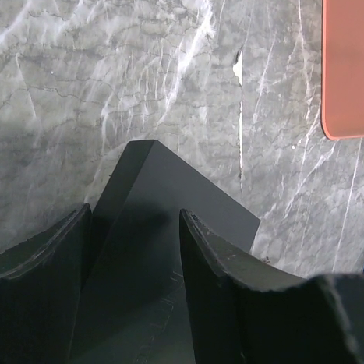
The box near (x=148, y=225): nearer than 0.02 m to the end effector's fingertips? yes
